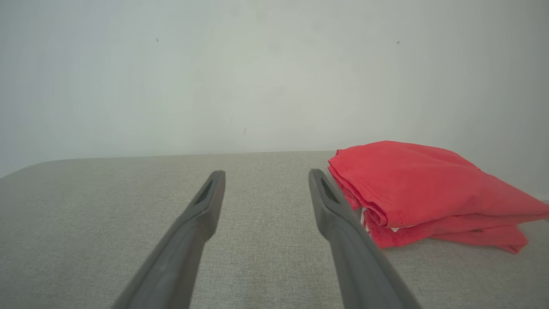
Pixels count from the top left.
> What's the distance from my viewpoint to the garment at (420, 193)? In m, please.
0.217 m
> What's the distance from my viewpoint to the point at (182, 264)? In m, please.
0.064 m
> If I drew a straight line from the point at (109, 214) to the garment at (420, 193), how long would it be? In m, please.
0.397 m
